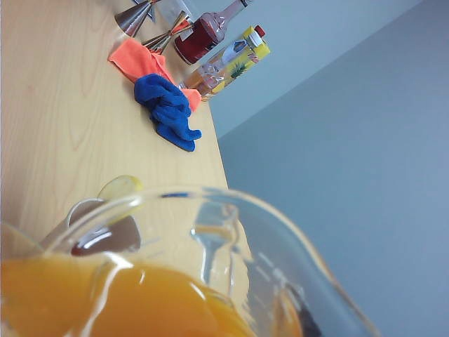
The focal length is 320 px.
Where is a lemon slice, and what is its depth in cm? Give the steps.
Pixel: (123, 185)
Edge pixels: (98, 194), (139, 179)
Apparent span = sqrt((139 - 98)^2 + (194 - 179)^2) = 44 px
Physical span ≈ 4.3 cm
Depth = focal length * physical span / apparent span = 320 * 4.3 / 44 = 31.3 cm
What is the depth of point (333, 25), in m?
2.012
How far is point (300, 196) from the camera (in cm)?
187.3
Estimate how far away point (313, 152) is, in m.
1.962
